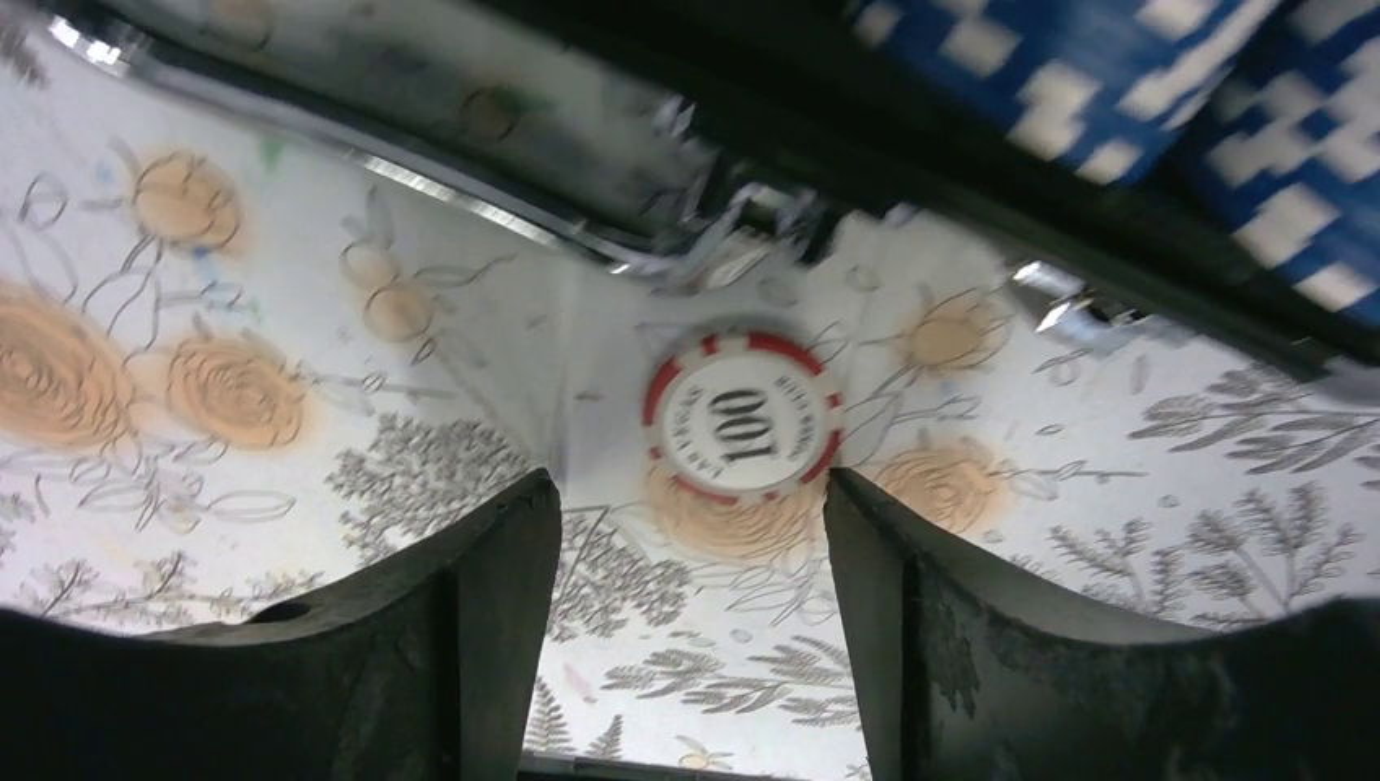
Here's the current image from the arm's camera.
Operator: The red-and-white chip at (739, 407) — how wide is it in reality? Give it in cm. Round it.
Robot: 4
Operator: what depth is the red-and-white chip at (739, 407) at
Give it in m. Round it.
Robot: 0.14
